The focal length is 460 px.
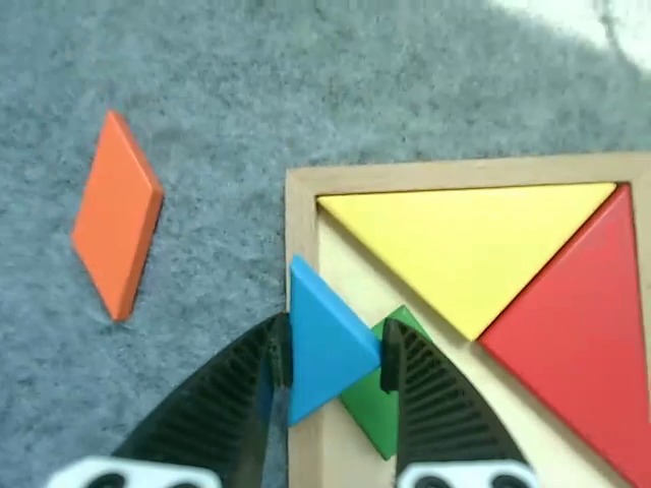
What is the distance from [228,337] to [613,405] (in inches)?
4.93

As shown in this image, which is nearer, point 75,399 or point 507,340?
point 507,340

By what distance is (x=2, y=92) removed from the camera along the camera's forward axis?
0.180m

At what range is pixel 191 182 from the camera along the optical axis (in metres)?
0.169

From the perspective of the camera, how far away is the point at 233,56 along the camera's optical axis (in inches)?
6.77

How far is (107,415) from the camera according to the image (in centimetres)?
16.4

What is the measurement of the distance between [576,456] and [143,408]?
145 mm

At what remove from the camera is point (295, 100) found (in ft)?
0.552

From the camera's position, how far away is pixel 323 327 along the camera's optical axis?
0.401ft

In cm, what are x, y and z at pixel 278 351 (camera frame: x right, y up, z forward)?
(-1.4, -2.6, 11.3)

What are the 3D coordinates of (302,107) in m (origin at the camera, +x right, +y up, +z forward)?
(-0.012, 0.050, 0.168)

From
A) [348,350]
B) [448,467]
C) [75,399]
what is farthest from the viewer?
[75,399]

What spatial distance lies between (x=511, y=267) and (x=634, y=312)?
0.039 metres

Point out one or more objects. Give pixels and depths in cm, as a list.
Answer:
- light blue triangle [322, 331]: 12.2 cm
- big yellow triangle [463, 244]: 14.7 cm
- big red triangle [585, 325]: 14.1 cm

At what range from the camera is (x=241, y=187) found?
16.7 centimetres

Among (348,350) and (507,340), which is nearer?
(348,350)

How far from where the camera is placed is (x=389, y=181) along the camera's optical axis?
0.499ft

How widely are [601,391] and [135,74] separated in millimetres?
194
